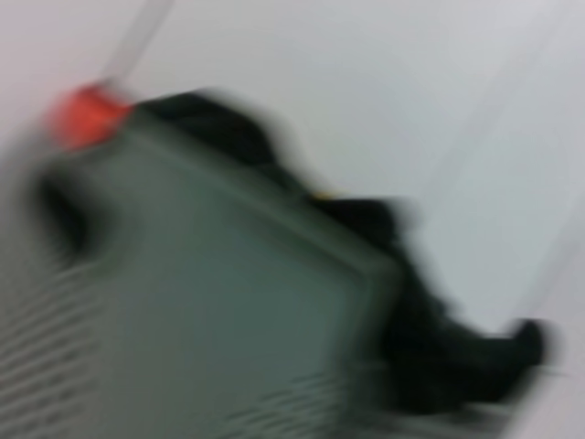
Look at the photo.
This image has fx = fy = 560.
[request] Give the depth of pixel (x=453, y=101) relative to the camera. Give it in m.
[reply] 0.622 m
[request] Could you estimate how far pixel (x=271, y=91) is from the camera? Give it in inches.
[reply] 22.8 in
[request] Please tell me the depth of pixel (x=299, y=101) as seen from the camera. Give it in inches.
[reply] 23.1 in
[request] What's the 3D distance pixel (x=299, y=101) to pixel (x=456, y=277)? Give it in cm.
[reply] 36.3 cm
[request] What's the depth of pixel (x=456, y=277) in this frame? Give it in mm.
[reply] 785 mm
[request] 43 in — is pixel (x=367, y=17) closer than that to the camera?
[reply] Yes
